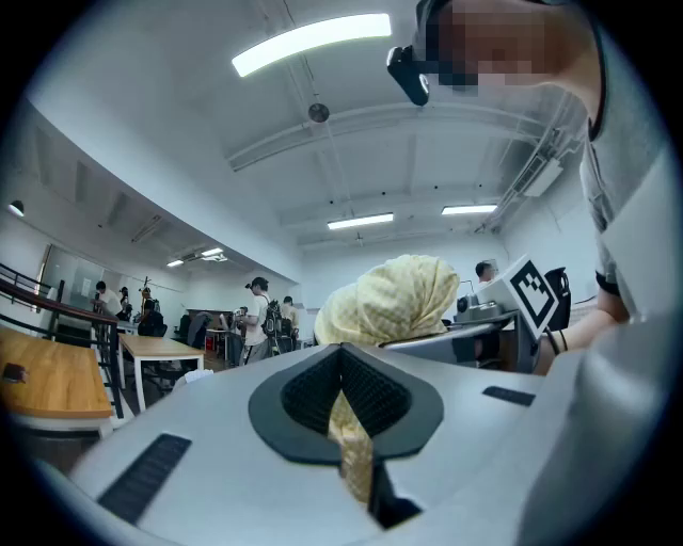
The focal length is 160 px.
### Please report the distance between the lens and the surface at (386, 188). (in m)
2.651 metres.

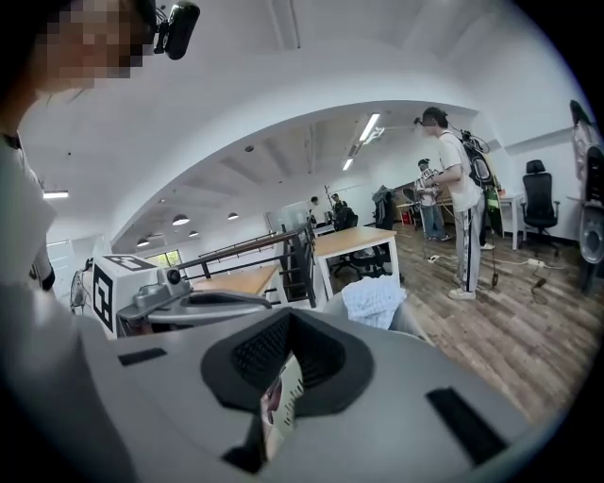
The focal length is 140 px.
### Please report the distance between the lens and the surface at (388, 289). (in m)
0.352 metres.

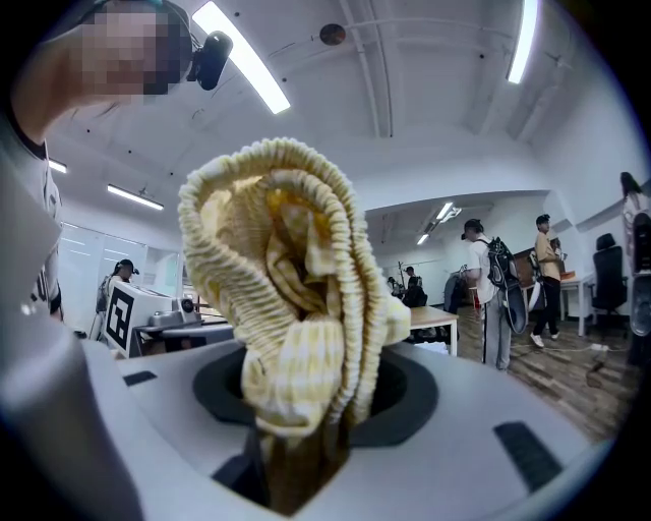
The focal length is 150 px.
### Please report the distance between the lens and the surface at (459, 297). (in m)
1.424 metres.

